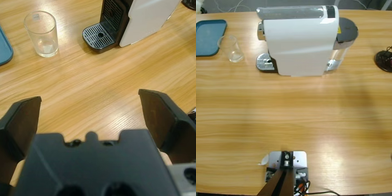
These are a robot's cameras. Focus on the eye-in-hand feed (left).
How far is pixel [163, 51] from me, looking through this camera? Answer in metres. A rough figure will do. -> 0.45m
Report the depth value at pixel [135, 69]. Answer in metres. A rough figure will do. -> 0.40m
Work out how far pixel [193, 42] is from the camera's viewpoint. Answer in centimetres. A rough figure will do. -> 49cm
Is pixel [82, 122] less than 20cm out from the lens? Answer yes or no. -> no
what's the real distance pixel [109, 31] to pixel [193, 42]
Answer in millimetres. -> 324mm
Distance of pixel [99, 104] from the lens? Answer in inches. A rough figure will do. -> 13in
